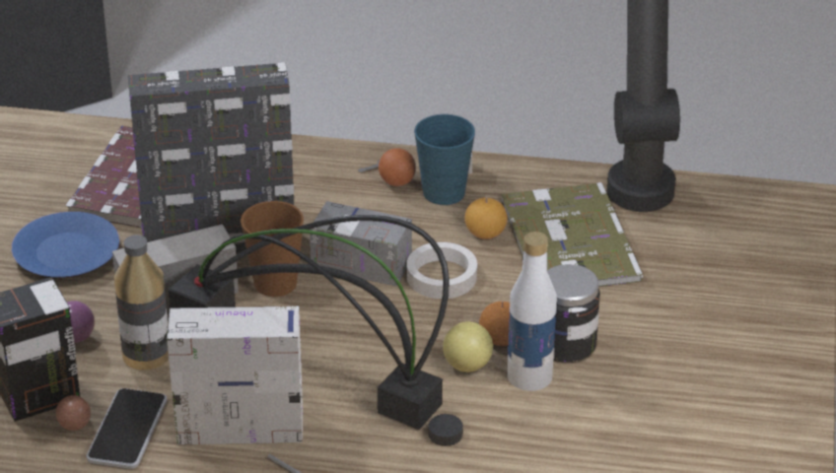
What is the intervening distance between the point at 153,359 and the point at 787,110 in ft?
7.912

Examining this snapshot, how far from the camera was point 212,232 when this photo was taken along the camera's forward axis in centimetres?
301.6

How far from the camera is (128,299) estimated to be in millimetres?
2833

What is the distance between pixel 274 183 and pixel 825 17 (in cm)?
256.4

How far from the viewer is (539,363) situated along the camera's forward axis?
284.6cm

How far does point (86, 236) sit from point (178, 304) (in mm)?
274

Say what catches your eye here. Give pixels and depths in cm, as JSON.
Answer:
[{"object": "cup", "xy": [271, 252], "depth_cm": 297.0}, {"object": "phone", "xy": [126, 428], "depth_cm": 280.1}]

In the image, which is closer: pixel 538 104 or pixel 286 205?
pixel 286 205

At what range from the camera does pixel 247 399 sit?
2.744 metres

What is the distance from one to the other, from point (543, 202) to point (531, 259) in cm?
43.6

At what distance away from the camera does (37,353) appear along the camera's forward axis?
9.105ft

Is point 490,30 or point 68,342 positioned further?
point 490,30

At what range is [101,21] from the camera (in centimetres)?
484.3

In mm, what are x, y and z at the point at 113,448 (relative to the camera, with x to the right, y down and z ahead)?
(-389, 272, 2769)

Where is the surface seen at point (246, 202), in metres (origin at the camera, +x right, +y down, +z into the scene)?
(-0.242, -0.048, 3.056)

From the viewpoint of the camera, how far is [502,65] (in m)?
5.090

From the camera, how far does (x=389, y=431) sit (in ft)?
9.217
